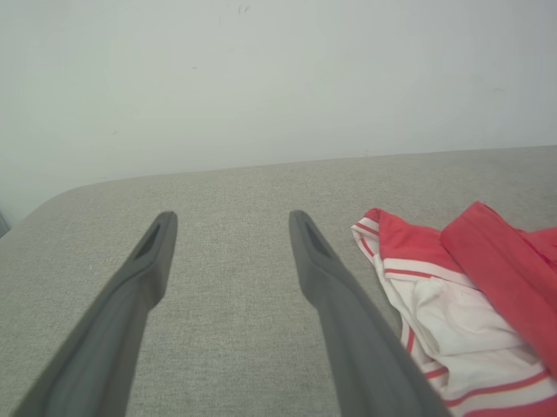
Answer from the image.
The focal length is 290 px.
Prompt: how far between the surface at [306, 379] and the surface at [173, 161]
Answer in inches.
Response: 23.4 in.

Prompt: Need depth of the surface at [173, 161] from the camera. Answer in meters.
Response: 0.672 m.

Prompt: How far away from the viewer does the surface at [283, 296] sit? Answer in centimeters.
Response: 25.2 cm.

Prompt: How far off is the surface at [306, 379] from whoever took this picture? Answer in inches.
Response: 7.9 in.

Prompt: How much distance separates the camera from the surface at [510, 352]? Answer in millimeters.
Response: 203 mm.

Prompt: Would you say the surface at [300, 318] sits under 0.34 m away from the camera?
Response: Yep.

